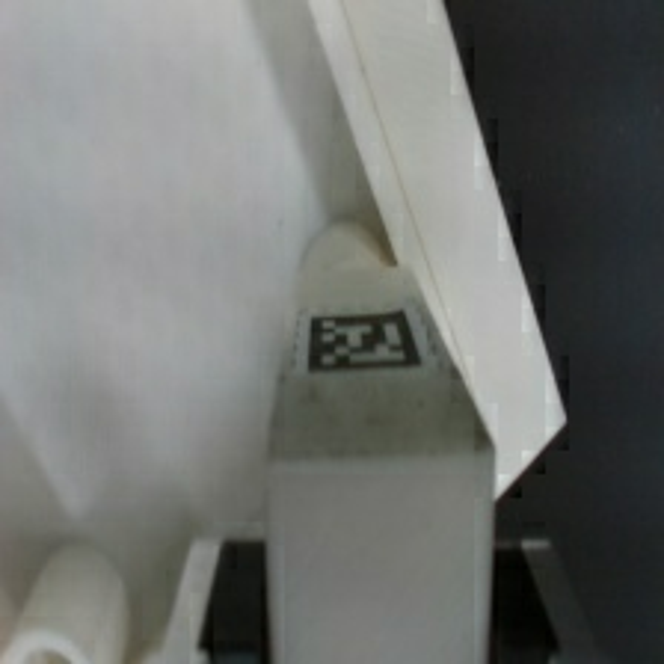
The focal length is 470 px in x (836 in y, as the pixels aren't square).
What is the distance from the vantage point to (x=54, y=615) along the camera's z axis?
149mm

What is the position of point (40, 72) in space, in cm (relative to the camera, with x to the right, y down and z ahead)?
(-8.7, -4.2, 13.8)

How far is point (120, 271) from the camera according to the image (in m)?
0.150

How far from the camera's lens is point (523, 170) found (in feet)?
0.505

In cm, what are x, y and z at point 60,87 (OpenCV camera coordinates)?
(-8.2, -4.0, 13.9)

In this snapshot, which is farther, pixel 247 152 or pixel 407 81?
pixel 247 152

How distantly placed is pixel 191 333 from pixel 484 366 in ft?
0.306

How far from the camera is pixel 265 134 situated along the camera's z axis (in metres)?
0.144

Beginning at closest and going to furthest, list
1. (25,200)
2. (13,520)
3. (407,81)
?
(407,81) < (25,200) < (13,520)

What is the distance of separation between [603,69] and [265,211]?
0.362 ft

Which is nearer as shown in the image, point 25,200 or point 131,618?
point 25,200

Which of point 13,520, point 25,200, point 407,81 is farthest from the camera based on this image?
point 13,520

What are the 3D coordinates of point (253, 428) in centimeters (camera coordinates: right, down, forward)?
(-2.9, 2.0, 16.3)

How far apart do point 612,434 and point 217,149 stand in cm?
15.2

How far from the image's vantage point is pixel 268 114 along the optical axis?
0.143m

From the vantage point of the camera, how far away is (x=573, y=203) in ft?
0.515

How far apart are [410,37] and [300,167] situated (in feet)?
0.144

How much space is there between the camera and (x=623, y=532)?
18.3 cm

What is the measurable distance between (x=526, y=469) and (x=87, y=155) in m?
0.162

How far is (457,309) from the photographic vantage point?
5.17 inches

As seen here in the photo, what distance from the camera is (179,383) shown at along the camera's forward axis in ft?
0.521

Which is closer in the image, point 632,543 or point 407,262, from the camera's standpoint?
point 407,262

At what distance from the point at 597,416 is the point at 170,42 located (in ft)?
0.533
